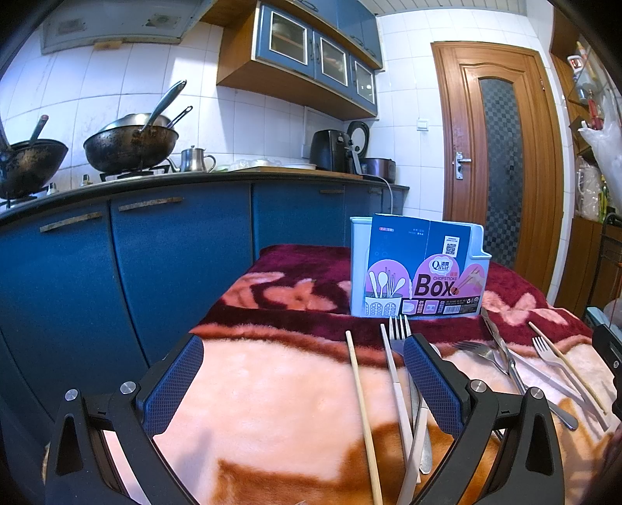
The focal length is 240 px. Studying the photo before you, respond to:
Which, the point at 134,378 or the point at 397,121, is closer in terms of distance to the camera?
the point at 134,378

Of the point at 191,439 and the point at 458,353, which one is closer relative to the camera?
the point at 191,439

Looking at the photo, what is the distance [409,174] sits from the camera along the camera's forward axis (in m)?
1.450

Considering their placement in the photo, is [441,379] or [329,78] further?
[329,78]

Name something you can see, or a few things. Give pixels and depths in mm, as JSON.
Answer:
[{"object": "white chopstick", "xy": [396, 392], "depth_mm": 157}, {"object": "wooden chopstick", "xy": [361, 408], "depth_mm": 146}, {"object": "blue kitchen counter", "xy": [174, 241], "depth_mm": 496}, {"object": "metal fork", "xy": [399, 330], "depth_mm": 230}]

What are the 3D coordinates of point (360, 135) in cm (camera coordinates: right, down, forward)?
(38.3, -91.6, 147.8)

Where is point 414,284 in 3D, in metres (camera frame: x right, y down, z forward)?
(0.123, 0.022, 0.251)

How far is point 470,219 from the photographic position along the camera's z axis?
4.039ft

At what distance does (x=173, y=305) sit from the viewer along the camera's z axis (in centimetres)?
52.2

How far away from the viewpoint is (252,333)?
239 millimetres

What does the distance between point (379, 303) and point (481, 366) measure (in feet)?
0.453

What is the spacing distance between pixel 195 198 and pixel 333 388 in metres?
0.513

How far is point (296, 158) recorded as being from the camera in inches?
54.50

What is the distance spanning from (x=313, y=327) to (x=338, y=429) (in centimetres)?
12.8

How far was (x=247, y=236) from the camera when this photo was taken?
65.3 cm

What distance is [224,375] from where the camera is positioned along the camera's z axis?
179 millimetres

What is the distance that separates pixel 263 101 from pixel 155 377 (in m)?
1.419

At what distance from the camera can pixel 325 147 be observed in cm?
118.6
